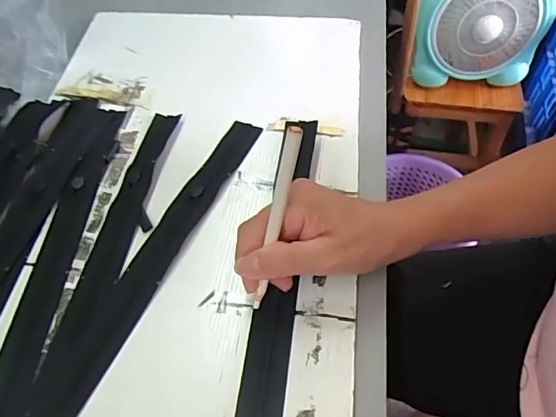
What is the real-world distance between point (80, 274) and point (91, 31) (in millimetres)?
317

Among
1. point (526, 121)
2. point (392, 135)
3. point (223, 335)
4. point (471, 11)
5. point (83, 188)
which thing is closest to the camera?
point (223, 335)

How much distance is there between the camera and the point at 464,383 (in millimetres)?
439

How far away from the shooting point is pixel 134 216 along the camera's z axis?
0.389 m

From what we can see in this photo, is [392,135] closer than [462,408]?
No

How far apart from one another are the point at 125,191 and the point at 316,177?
165 millimetres

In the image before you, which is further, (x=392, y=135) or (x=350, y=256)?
(x=392, y=135)

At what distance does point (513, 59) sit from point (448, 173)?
258 millimetres

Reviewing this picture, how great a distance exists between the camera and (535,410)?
36.1 cm

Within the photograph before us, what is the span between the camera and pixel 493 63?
0.873 meters

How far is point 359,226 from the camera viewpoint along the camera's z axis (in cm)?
31.2

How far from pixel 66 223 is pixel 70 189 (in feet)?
0.104

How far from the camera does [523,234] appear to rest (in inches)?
14.32

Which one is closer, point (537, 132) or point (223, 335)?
point (223, 335)

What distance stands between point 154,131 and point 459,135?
1023 mm

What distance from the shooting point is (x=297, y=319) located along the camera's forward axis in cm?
34.1

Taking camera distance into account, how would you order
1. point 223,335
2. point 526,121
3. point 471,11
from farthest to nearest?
point 526,121
point 471,11
point 223,335

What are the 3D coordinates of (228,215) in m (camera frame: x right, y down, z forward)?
(-0.042, 0.006, 0.397)

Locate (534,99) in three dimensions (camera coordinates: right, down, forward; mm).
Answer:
(580, -246, 1059)

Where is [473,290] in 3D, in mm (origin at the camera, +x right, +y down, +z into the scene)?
(188, 79, 452)

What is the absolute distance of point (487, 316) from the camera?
44.4 centimetres

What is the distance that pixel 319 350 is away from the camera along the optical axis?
1.077 feet

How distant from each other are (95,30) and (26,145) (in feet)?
0.606
